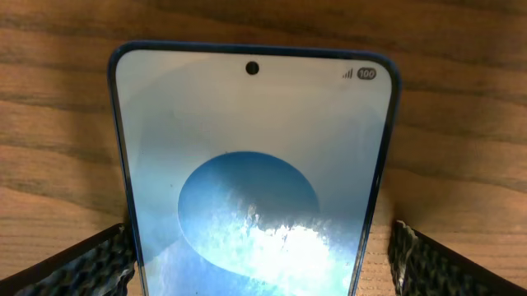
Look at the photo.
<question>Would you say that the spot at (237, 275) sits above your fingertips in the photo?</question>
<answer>No.</answer>
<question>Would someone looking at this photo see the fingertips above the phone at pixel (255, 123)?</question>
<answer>No.</answer>
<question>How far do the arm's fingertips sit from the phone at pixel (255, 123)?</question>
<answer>About 46 mm straight-line.</answer>
